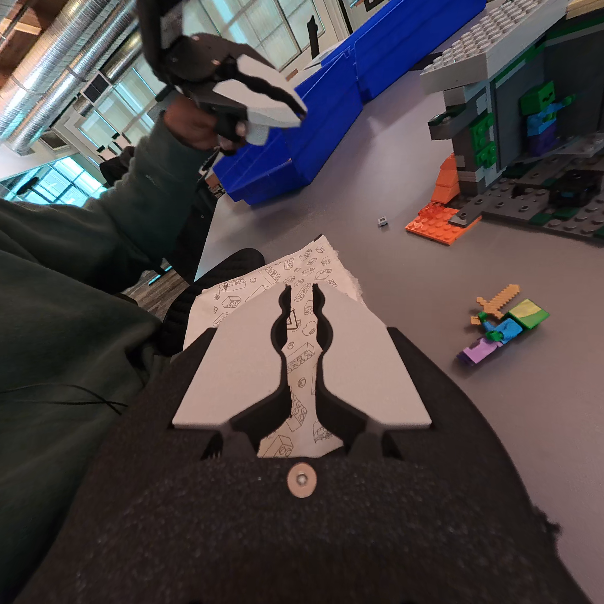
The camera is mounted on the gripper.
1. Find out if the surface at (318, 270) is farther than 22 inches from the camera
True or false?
false
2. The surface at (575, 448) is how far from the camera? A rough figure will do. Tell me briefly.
4 inches from the camera.
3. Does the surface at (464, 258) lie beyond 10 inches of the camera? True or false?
false
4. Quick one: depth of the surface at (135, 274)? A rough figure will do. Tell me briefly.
18 inches from the camera.
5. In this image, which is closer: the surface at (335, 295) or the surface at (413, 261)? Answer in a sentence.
That would be the surface at (335, 295).
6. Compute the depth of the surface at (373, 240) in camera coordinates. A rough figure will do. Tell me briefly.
10 inches or so.
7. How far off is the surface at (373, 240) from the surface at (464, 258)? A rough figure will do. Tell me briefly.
roughly 3 inches
